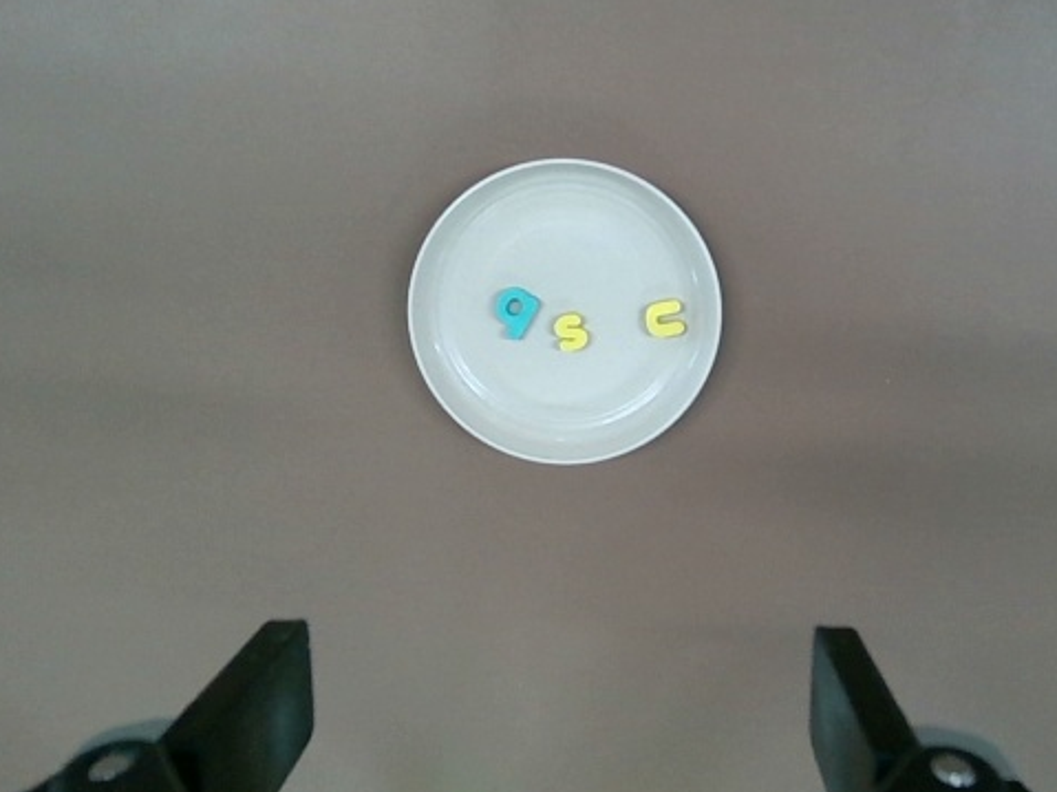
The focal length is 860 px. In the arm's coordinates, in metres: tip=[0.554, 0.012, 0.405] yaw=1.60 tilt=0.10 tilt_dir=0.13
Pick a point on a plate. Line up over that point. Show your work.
Plate: pixel (563, 285)
Spot straight below the gripper: (595, 292)
Gap right in the picture ≈ -0.021 m
Gap up in the picture ≈ 0.006 m
Picture right, in the arm's axes = (cos(yaw), sin(yaw)) = (cos(1.60), sin(1.60)) = (-0.029, 1.000)
Picture up, in the arm's axes = (-sin(yaw), cos(yaw)) = (-1.000, -0.029)
Move = gap right × picture right + gap up × picture up = -0.021 × (-0.029, 1.000) + 0.006 × (-1.000, -0.029) = (-0.005, -0.021) m
Goal = tip + move = (0.554, 0.012) + (-0.005, -0.021) = (0.549, -0.009) m
Distance to move = √((-0.005)² + (-0.021)²) = 0.022 m
Already lined up (within 0.02 m)? 0.022 ≥ 0.02, so no
